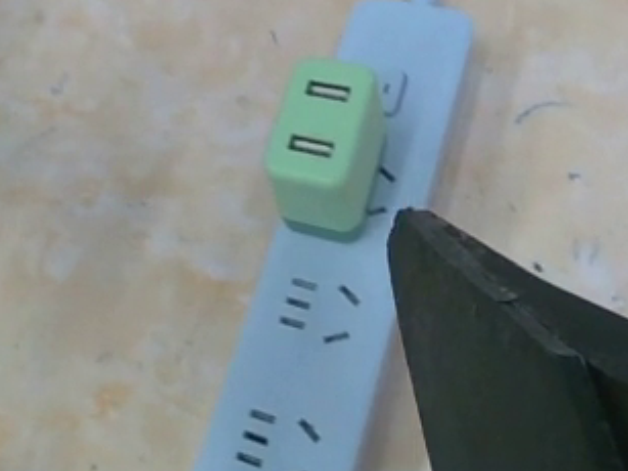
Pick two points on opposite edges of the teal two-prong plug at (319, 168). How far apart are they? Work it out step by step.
True size ≈ 5.3 cm
Edges: (304, 230), (347, 61)
Size in the image = √((347 − 304)² + (230 − 61)²) = 174 px
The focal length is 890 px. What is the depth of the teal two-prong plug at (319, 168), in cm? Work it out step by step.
Distance = focal length × true size ÷ size in the image = 890 × 5.3 ÷ 174 = 27.1 cm
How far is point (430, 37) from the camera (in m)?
0.307
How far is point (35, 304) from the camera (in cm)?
32.7
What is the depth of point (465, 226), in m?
0.301
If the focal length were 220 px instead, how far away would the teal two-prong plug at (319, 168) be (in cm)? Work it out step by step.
Distance = focal length × true size ÷ size in the image = 220 × 5.3 ÷ 174 = 6.7 cm
